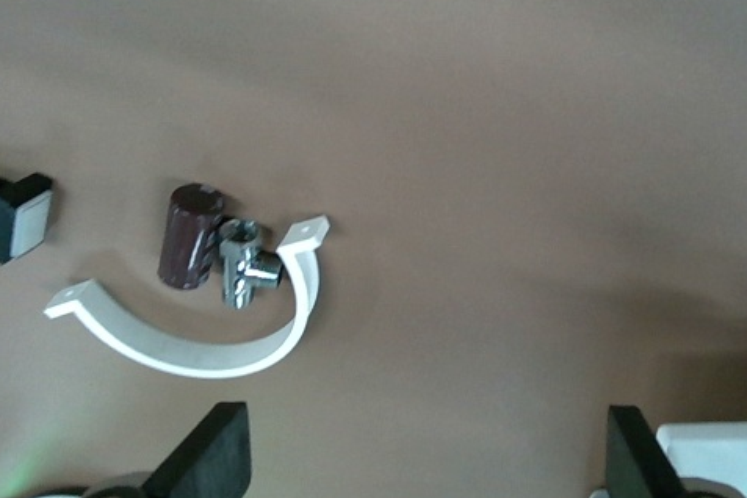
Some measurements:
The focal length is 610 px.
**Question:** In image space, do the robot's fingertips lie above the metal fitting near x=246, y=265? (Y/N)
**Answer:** N.

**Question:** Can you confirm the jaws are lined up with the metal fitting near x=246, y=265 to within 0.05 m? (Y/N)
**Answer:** N.

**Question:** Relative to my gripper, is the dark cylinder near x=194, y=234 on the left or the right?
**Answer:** Left.

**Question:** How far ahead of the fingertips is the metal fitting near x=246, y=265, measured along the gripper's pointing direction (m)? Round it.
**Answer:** 0.20 m.

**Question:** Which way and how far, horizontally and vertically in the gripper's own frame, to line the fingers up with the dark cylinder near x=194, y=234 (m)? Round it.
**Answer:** Left by 0.14 m, then up by 0.03 m.

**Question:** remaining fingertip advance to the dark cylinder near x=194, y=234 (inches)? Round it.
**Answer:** 7 in.

